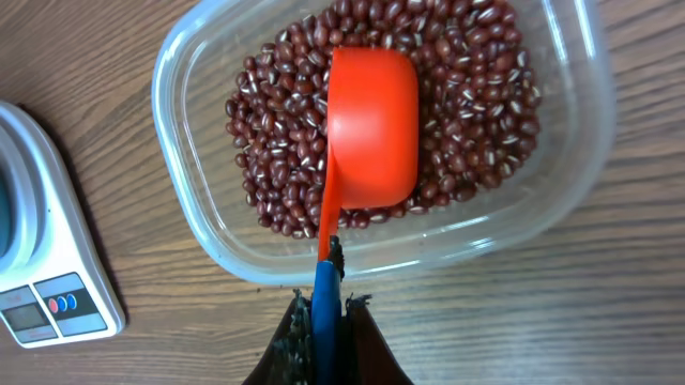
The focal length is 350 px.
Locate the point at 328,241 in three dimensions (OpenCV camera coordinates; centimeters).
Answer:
(-0.3, 1.4, 9.4)

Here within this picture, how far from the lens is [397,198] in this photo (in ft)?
0.419

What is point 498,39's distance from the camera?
129mm

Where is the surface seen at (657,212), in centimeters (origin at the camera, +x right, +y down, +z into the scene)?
(13.9, 1.0, 15.1)

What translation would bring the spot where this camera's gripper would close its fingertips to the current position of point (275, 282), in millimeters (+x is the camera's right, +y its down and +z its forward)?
(-26, 3, 49)

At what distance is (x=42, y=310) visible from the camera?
309 millimetres

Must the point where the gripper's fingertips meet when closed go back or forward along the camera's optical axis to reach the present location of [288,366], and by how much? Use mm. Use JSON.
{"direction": "back", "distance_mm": 37}

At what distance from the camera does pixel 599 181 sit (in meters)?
0.157

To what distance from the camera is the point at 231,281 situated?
0.247m

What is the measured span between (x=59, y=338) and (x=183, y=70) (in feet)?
1.040

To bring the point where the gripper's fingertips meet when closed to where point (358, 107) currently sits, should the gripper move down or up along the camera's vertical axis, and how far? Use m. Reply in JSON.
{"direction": "up", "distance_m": 0.062}

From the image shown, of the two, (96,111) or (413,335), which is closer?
(413,335)

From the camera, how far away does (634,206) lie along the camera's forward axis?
15.4 centimetres

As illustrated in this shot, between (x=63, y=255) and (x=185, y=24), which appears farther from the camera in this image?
(x=63, y=255)

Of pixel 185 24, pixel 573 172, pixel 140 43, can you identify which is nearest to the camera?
pixel 573 172

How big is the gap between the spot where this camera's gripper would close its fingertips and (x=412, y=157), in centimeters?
5.9

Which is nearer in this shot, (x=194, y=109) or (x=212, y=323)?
(x=194, y=109)

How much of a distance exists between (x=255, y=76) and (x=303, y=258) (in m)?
0.085

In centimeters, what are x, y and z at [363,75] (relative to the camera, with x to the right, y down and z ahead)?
(0.8, -3.9, 11.8)

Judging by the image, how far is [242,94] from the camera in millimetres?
169

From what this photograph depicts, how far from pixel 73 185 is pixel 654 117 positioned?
0.389 meters

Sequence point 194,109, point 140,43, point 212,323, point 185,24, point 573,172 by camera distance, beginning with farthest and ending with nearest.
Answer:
1. point 212,323
2. point 140,43
3. point 194,109
4. point 185,24
5. point 573,172

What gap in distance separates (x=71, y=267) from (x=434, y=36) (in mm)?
315

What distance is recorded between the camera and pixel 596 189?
0.158 m

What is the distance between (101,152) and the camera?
0.898 feet

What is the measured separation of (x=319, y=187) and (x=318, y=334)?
89mm

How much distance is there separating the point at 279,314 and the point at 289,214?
10.6 centimetres
